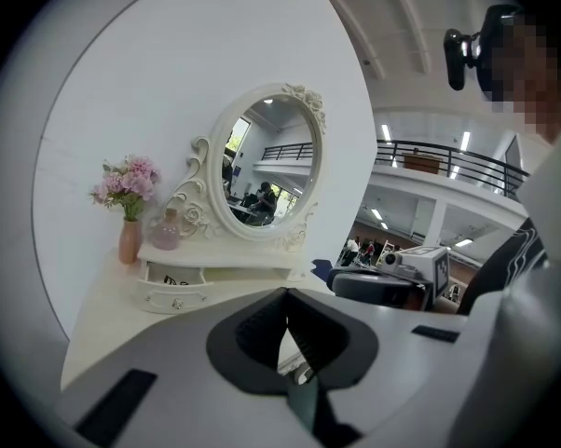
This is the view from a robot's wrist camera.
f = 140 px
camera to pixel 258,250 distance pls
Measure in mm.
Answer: 622mm
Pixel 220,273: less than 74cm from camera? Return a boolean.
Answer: true
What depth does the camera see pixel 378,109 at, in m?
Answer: 2.937m
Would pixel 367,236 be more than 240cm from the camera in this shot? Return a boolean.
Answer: true
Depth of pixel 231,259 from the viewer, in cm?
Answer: 44.9cm
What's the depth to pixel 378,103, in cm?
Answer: 279.5cm
